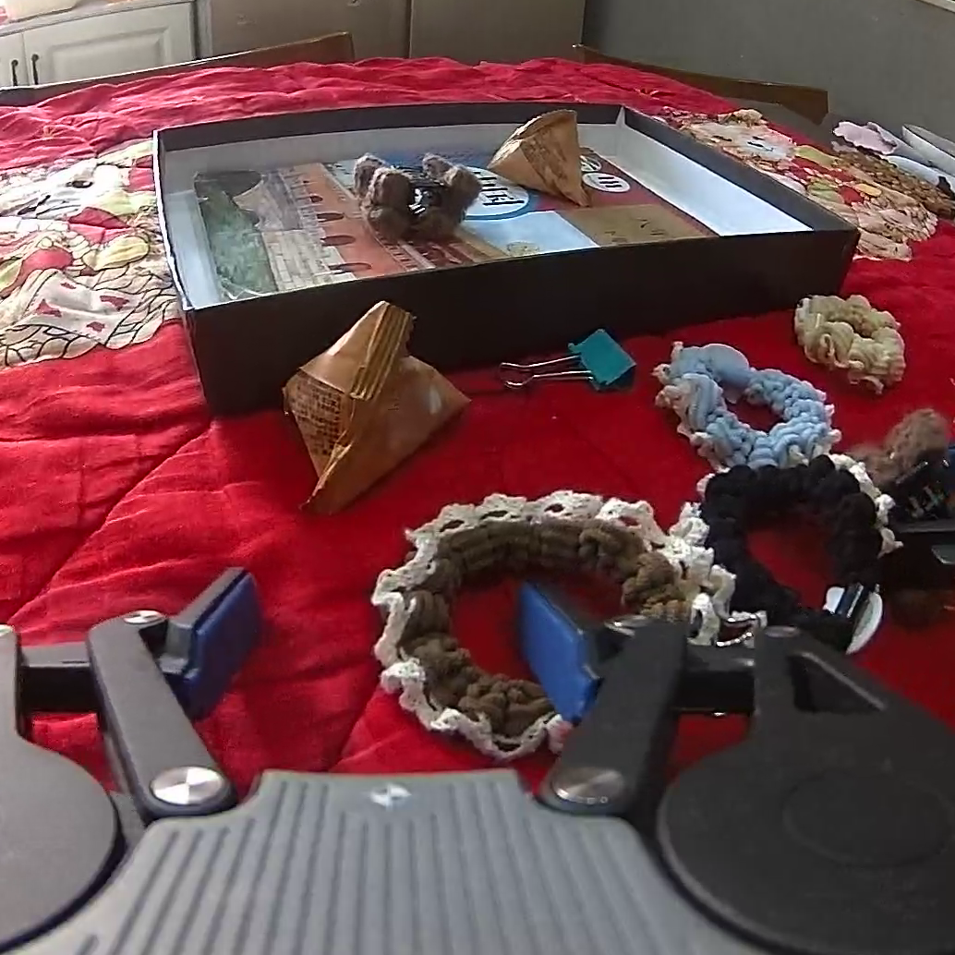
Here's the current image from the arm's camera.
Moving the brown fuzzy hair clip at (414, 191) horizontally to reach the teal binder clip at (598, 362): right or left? right
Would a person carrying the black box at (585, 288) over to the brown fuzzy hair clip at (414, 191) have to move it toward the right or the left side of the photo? left
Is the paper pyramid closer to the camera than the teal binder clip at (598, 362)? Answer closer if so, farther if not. farther
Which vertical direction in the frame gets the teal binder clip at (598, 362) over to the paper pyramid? up
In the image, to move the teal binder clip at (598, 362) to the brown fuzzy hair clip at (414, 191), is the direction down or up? up
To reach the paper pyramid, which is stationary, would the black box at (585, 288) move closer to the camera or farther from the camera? farther
